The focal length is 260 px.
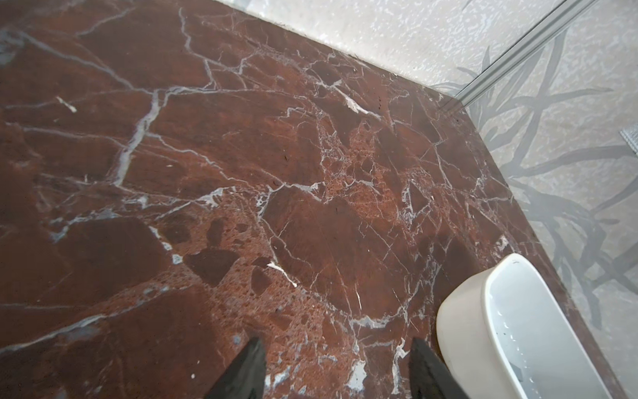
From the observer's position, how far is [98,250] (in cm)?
15.1

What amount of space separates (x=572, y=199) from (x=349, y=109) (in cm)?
56.5

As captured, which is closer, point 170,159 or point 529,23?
point 170,159

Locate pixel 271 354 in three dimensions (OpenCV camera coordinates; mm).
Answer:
(-30, 94, 172)

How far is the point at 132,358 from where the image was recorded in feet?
0.456

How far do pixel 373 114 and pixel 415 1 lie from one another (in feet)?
0.687

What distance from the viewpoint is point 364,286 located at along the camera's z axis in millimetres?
236

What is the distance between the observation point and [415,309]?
25.6 cm

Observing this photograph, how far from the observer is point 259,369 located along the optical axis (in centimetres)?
8.9

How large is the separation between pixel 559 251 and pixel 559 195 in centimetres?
12.1

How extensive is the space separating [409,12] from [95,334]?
0.536m

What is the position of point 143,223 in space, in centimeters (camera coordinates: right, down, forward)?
(-10.6, 1.4, 16.8)

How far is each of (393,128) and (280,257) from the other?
27.6 cm

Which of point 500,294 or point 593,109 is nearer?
point 500,294

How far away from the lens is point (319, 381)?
180 mm

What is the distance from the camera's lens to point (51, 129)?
16.6 centimetres

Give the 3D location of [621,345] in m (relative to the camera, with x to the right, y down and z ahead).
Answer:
(0.621, 0.279, 0.494)

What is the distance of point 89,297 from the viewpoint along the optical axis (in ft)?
0.463

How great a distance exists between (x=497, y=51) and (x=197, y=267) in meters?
0.754

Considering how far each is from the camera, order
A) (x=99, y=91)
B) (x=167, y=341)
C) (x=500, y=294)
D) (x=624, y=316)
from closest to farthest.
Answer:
(x=167, y=341) → (x=99, y=91) → (x=500, y=294) → (x=624, y=316)

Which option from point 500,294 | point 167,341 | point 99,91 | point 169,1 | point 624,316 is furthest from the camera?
point 624,316

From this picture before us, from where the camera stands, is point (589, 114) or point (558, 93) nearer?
point (589, 114)

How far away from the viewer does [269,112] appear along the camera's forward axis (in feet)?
0.879
